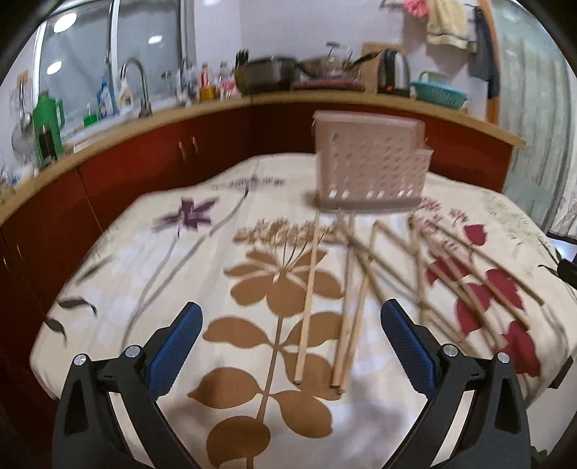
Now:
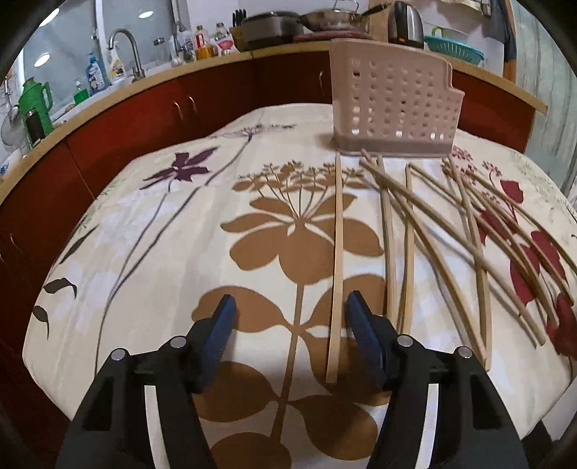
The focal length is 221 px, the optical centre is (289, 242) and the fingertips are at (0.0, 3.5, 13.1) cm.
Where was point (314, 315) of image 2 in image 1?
[289, 338]
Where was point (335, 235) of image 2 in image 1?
[308, 282]
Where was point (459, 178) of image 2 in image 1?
[419, 232]
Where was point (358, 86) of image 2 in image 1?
[337, 155]
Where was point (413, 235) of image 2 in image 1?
[367, 284]
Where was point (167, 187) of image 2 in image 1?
[177, 232]
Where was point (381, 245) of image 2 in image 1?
[342, 291]
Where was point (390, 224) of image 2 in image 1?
[350, 275]
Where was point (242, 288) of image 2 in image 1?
[239, 318]
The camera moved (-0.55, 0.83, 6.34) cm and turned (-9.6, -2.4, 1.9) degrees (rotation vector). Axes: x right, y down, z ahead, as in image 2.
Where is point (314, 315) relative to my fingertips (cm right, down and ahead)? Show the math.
In image 1: (289, 338)
Lens distortion: too large to triangulate
Estimated depth ≈ 12.5 cm
Right of the camera ≈ 1.4 cm
Down from the camera ≈ 4.3 cm
Offset = (right, down, depth) - fingertips = (1.4, 4.3, 12.5) - (0.0, 3.5, 13.1) = (1.4, 0.8, -0.6) cm
Would the fingertips close on that exact spot? yes
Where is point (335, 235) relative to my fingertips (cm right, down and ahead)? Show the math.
In image 1: (308, 282)
Lens distortion: too large to triangulate
Estimated depth ≈ 16.4 cm
Right of the camera = (x - centre x) × depth / focal length = (335 - 289) × 16.4 / 221 = 3.4 cm
Down from the camera = (y - centre y) × depth / focal length = (235 - 242) × 16.4 / 221 = -0.5 cm
Offset = (right, down, depth) - fingertips = (3.4, -0.5, 16.4) - (0.0, 3.5, 13.1) = (3.4, -4.0, 3.3) cm
Would the fingertips close on that exact spot? no
